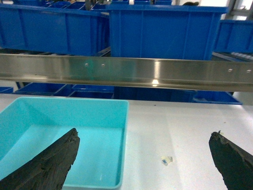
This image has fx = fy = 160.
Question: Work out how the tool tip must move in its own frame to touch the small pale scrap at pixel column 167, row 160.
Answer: Right: 8.0cm, down: 25.6cm and forward: 18.5cm

